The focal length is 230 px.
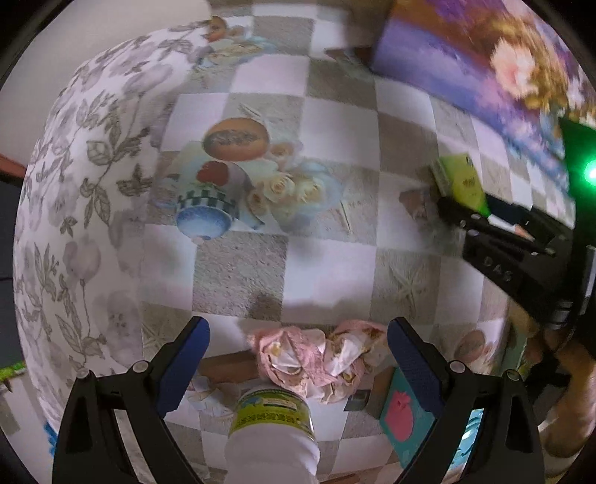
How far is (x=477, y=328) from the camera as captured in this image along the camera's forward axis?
175 mm

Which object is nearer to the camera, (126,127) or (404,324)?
(404,324)

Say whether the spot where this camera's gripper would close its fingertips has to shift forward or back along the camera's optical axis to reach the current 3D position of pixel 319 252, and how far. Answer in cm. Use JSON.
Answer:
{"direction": "forward", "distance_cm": 3.2}

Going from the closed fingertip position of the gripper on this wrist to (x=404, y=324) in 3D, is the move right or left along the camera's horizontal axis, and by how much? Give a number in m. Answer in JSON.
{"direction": "right", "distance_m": 0.052}

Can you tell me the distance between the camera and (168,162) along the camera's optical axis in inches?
6.08

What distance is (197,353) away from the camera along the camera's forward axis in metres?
0.10

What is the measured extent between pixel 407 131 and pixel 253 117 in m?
0.14

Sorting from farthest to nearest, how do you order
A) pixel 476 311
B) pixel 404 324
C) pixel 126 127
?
pixel 476 311, pixel 126 127, pixel 404 324

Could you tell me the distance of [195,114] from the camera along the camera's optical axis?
0.510ft

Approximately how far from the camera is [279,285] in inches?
6.33

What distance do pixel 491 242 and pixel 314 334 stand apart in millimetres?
127

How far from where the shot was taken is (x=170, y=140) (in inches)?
6.07

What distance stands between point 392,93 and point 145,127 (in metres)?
0.24

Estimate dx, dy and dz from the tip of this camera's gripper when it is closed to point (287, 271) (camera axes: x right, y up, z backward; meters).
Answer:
(-0.007, 0.024, -0.031)

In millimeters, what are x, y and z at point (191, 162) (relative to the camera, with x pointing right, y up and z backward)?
(-83, 73, -156)

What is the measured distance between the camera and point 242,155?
15.9cm

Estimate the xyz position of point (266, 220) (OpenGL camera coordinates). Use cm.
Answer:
(-2.2, 2.5, -16.0)

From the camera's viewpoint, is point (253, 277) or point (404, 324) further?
point (253, 277)

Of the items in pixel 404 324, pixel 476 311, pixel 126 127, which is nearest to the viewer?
pixel 404 324

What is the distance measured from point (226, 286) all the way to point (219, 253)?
0.02 m

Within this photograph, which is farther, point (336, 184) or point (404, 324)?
point (336, 184)

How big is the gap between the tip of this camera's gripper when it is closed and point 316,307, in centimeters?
3.5

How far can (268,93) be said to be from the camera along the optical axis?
0.16m

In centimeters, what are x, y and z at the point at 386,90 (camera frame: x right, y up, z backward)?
(8.8, 16.3, -16.8)

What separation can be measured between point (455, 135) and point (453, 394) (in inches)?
9.49

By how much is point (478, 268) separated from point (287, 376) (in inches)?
5.68

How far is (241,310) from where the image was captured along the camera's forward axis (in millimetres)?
158
